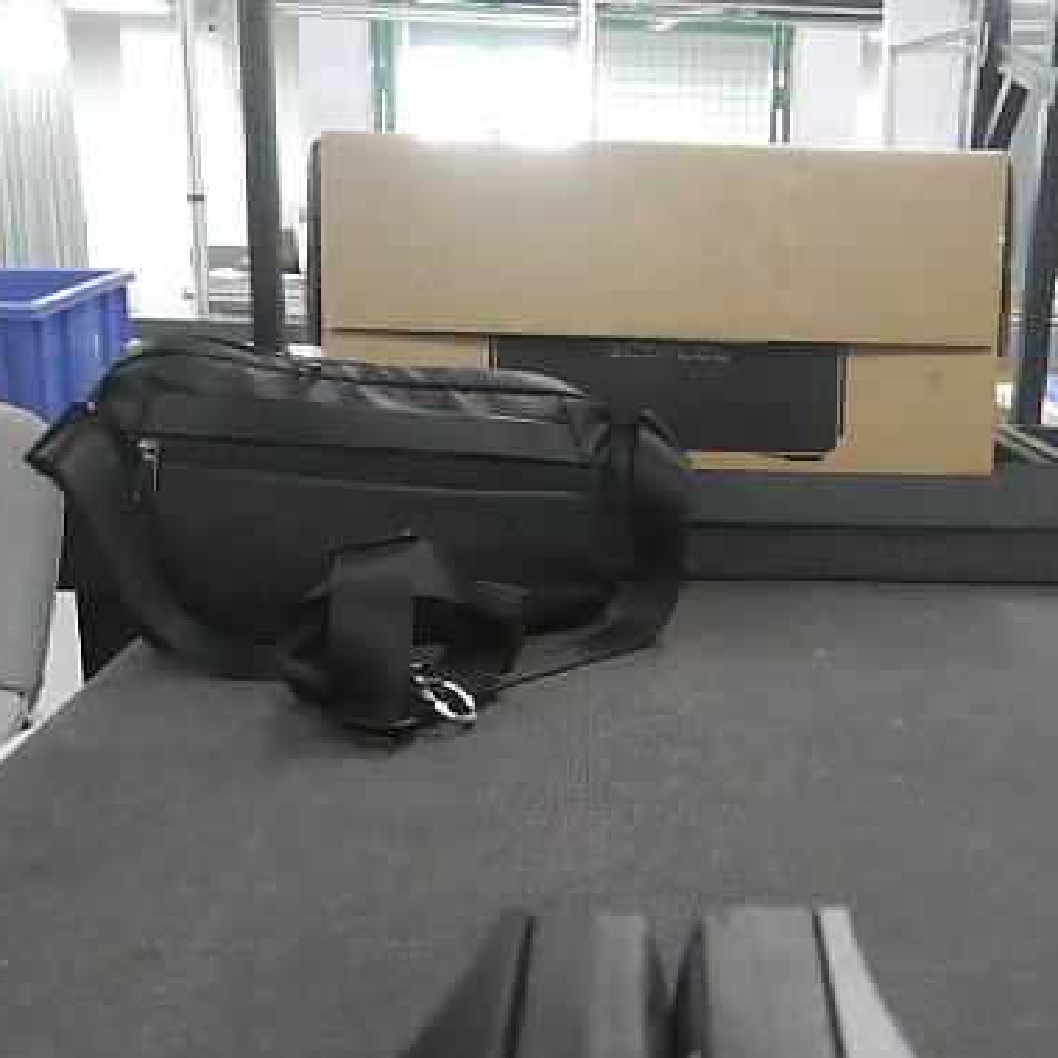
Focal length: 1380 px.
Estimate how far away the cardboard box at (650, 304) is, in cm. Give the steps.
Actual span ≈ 45.2 cm
Edges: (320, 294), (1001, 315)
Apparent span = √((1001 − 320)² + (315 − 294)²) = 681 px
Distance = focal length × actual span / apparent span = 1380 × 45.2 / 681 = 91.6 cm
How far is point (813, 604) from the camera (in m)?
0.87
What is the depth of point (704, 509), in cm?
89.8
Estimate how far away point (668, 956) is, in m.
0.47
